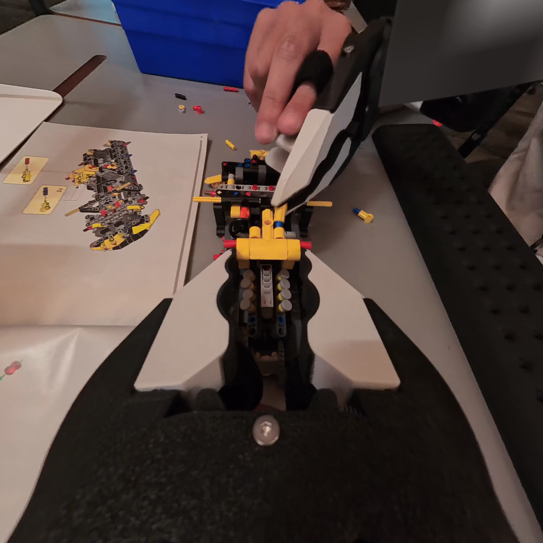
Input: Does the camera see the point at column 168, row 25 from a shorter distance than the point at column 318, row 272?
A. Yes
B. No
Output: B.
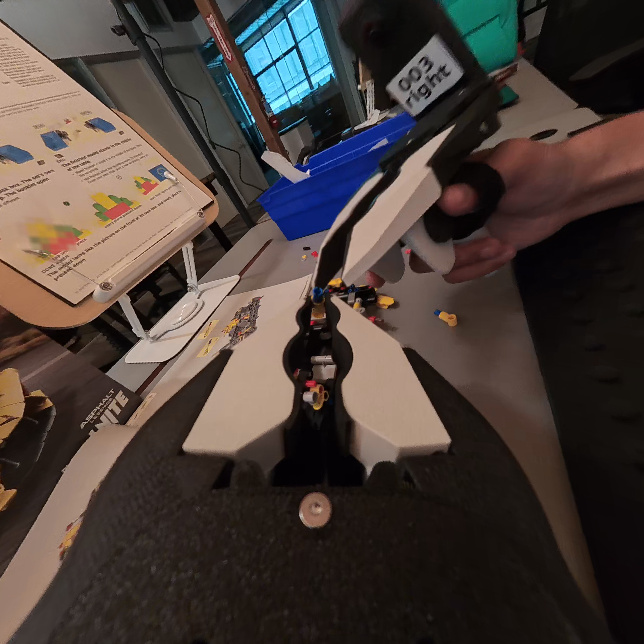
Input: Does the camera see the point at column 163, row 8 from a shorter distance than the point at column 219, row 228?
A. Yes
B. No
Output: B.
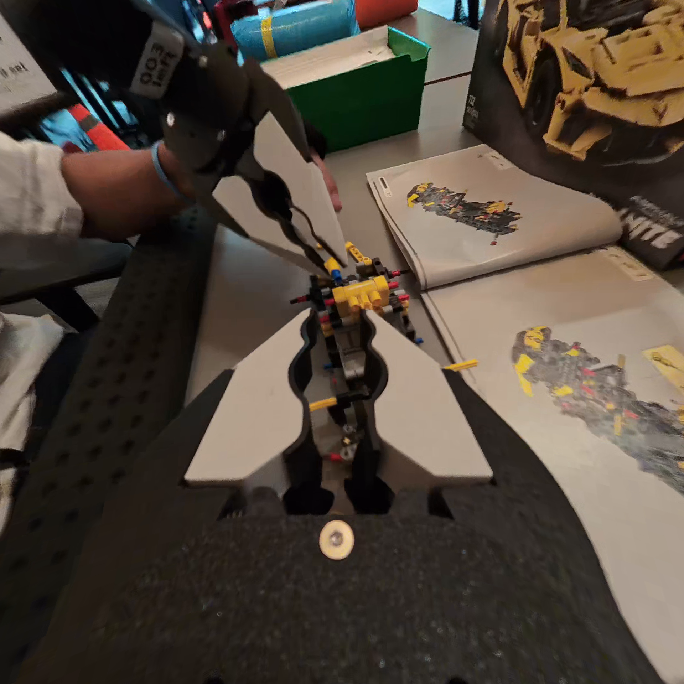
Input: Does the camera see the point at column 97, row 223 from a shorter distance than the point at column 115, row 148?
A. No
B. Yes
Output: B.
